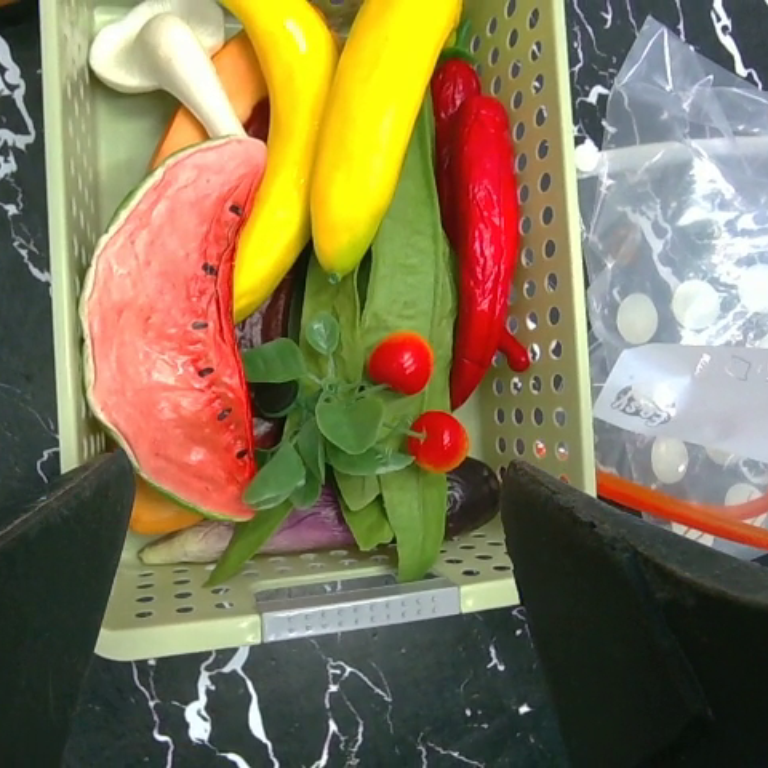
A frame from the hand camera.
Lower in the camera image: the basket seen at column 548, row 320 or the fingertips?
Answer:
the fingertips
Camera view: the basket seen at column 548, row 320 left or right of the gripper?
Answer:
right
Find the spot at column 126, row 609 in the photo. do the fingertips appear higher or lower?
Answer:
higher
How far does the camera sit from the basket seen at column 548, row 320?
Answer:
11 in
